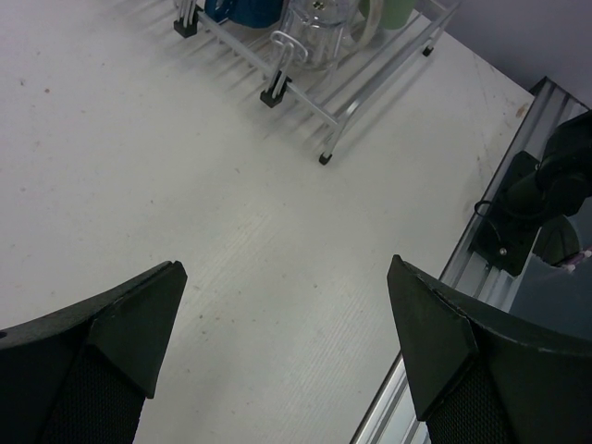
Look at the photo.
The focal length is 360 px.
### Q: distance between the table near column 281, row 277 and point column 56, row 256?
Just about 22.1 centimeters.

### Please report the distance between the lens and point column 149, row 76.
Depth: 44.4 centimeters.

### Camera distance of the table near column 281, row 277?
I'd estimate 39.1 centimeters.

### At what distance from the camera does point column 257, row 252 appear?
39.4 centimeters, roughly.

